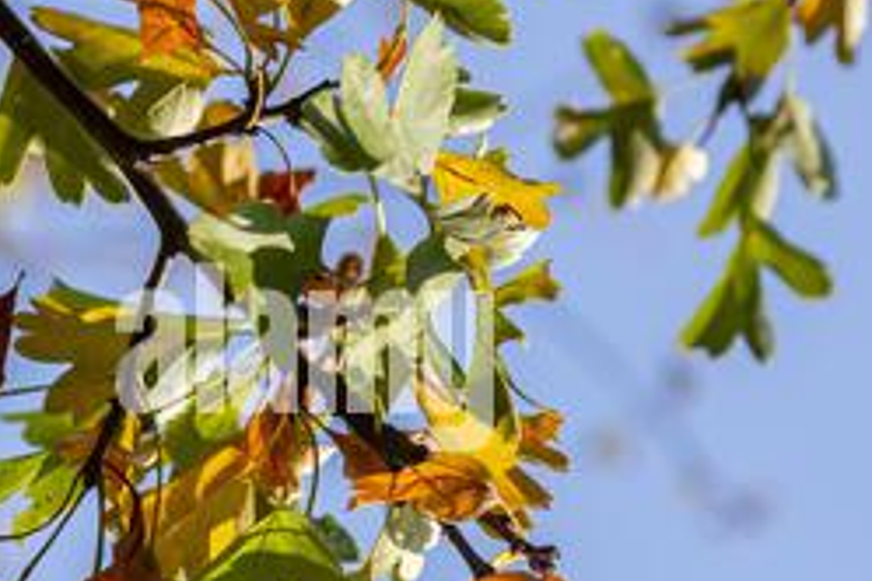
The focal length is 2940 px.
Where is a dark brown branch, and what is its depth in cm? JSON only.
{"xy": [236, 124], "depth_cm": 62.3}
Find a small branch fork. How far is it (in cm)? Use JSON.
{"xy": [152, 190], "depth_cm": 63.9}
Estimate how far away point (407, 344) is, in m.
0.554
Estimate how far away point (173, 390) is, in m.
0.606
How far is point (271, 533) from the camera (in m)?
0.624
